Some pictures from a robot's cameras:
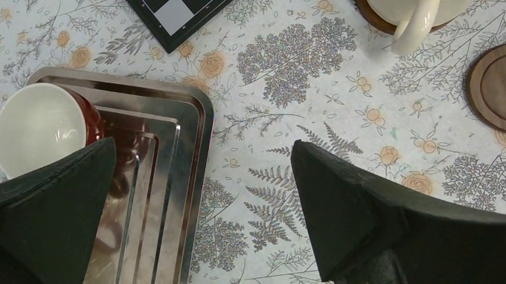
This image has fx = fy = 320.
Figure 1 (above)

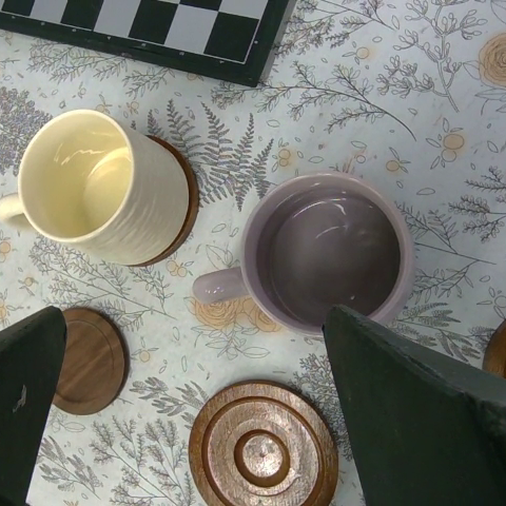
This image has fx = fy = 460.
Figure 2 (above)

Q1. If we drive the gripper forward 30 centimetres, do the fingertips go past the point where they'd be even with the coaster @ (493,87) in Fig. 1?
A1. yes

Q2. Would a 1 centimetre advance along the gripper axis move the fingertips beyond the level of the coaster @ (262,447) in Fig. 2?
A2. no

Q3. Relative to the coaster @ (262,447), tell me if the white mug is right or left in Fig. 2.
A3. left

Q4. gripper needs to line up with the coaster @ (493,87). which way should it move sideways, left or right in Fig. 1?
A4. right

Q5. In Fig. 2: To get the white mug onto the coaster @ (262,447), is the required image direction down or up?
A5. down

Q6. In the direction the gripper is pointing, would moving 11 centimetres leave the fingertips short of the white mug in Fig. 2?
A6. yes

